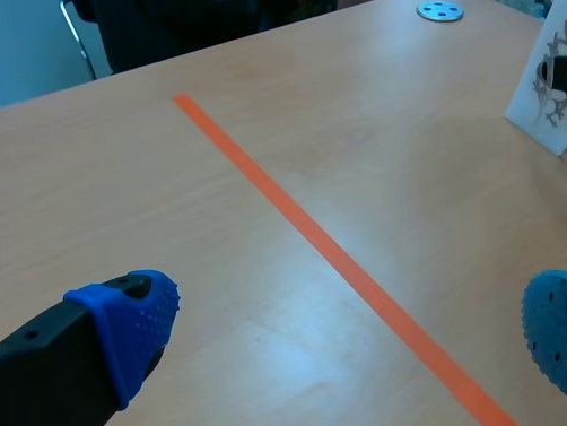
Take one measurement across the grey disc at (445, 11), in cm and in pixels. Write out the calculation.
Physical span: about 7.8 cm
Edges: (417, 11), (463, 11)
Span in the image = 463 - 417 = 46 px
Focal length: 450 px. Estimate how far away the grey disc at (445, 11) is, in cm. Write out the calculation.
Distance = focal length * physical span / span in the image = 450 * 7.8 / 46 = 76.3 cm
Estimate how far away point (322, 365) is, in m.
0.326
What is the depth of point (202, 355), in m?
0.330
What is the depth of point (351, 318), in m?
0.352
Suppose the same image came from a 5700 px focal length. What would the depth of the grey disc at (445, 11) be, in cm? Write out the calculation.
Distance = focal length * physical span / span in the image = 5700 * 7.8 / 46 = 966.5 cm
